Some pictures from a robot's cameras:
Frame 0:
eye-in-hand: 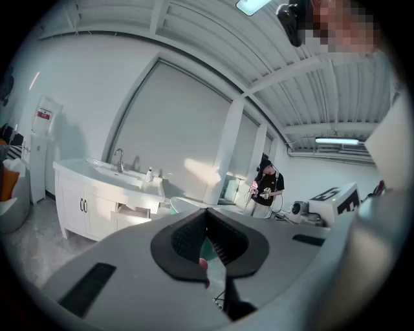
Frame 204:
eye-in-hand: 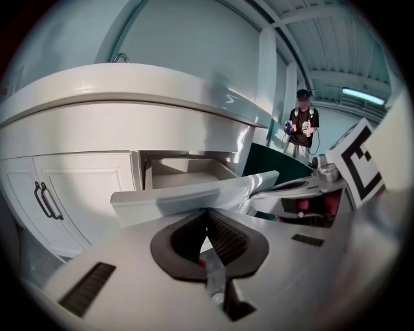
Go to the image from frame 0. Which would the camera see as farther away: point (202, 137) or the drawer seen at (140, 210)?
point (202, 137)

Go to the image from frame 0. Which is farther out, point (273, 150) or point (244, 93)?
point (273, 150)

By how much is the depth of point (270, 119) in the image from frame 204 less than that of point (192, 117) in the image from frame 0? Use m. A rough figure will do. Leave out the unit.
1.1

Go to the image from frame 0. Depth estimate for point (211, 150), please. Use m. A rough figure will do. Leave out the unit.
1.6

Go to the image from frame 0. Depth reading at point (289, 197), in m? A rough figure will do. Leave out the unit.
2.8

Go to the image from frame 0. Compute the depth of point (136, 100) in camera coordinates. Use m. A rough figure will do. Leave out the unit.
1.0

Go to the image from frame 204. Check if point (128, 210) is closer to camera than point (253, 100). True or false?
True

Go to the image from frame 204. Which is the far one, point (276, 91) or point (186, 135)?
point (276, 91)

